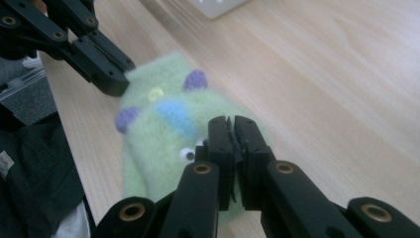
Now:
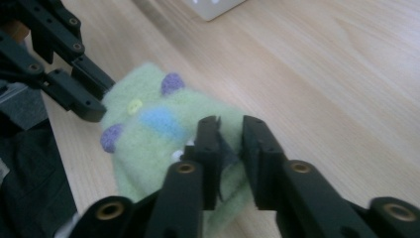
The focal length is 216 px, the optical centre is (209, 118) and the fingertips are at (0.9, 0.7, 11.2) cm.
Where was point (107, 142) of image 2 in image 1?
[121, 123]
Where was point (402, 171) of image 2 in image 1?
[396, 160]
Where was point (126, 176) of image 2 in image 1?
[132, 159]
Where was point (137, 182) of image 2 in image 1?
[141, 169]
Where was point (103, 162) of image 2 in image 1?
[111, 151]
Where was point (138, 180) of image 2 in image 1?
[143, 167]
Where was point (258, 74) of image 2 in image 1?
[260, 70]
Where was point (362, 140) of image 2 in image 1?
[358, 132]
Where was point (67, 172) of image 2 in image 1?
[76, 161]
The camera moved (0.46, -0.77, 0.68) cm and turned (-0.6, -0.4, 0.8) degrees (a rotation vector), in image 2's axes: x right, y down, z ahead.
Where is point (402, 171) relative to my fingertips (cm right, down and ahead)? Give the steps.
Match in image 1: (396, 160)
Lens distortion: small
Corrected for the turn = (396, 160) rotated by (0.6, 0.4, -0.8) degrees = (399, 155)
Shift in y = 155 − 171 = -16 px
Pixels from centre = 155 − 118 = 37 px
Depth = (focal length × move down − pixels from centre × move ahead) ÷ shift = (216 × (-0.77) − 37 × 0.68) ÷ (-16) = (-166.32 − 25.16) ÷ (-16) = -191.48 ÷ (-16) = 12.0 cm
Right of the camera = (x − centre x) × depth ÷ focal length = (402 − 209) × 12.0 ÷ 216 = 10.7 cm
Down from the camera = (y − centre y) × depth ÷ focal length = (171 − 118) × 12.0 ÷ 216 = 2.9 cm
Offset = (right, down, depth) − fingertips = (10.7, 2.9, 12.0) − (0.9, 0.7, 11.2) = (9.8, 2.2, 0.8) cm
If I closed now, would that point be between the fingertips? no
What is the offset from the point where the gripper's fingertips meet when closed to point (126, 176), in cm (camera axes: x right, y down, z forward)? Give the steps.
Match in image 1: (132, 159)
Lens distortion: small
Corrected for the turn = (132, 159) rotated by (0.6, 0.4, -0.8) degrees = (134, 158)
Shift in y = 158 − 176 = -18 px
Pixels from centre = 158 − 118 = 40 px
Depth = (focal length × move down − pixels from centre × move ahead) ÷ shift = (216 × (-0.77) − 40 × 0.68) ÷ (-18) = (-166.32 − 27.2) ÷ (-18) = -193.52 ÷ (-18) = 10.8 cm
Right of the camera = (x − centre x) × depth ÷ focal length = (126 − 209) × 10.8 ÷ 216 = -4.2 cm
Down from the camera = (y − centre y) × depth ÷ focal length = (176 − 118) × 10.8 ÷ 216 = 2.9 cm
Offset = (right, down, depth) − fingertips = (-4.2, 2.9, 10.8) − (0.9, 0.7, 11.2) = (-5.1, 2.2, -0.4) cm
If I closed now, would that point be between the fingertips? no
